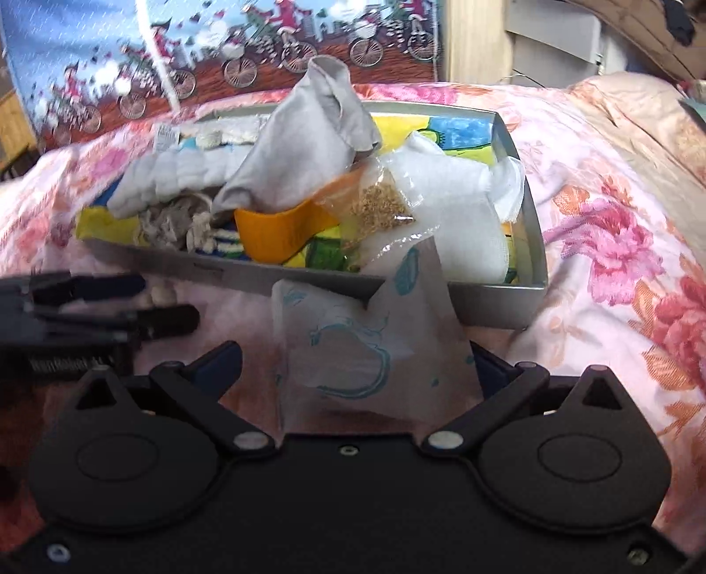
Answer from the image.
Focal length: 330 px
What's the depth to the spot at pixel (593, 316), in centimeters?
~15.2 centimeters
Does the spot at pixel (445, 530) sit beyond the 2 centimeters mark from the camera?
Yes
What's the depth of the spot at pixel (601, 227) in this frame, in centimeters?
~19.1 centimeters
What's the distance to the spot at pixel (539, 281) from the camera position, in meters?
~0.136 meters
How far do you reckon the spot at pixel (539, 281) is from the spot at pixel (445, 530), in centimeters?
~13.0 centimeters
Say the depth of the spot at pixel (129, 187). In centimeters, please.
~17.2 centimeters
